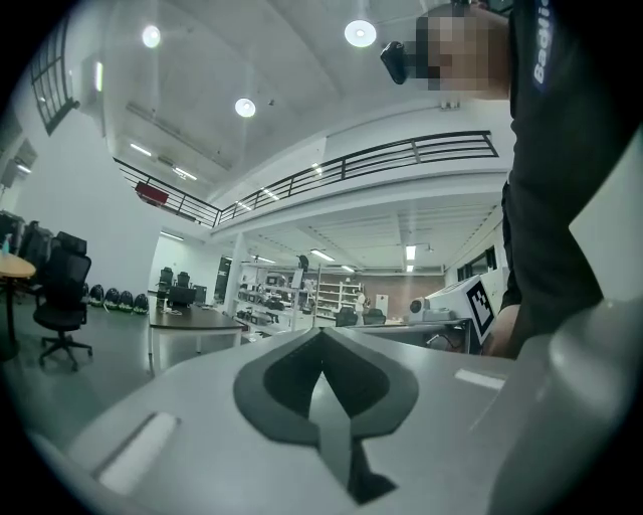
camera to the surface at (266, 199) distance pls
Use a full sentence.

From the viewpoint of this photo, the surface at (266, 199) is 338.9 cm away.

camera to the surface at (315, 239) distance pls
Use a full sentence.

From the viewpoint of this photo, the surface at (315, 239) is 338.0 cm away.

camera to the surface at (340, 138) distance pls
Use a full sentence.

From the viewpoint of this photo, the surface at (340, 138) is 285.1 cm away.

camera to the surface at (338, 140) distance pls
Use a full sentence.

From the viewpoint of this photo, the surface at (338, 140) is 286.4 cm away.

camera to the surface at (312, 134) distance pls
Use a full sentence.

From the viewpoint of this photo, the surface at (312, 134) is 304.7 cm away.

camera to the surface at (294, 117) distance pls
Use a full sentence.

From the viewpoint of this photo, the surface at (294, 117) is 281.5 cm away.

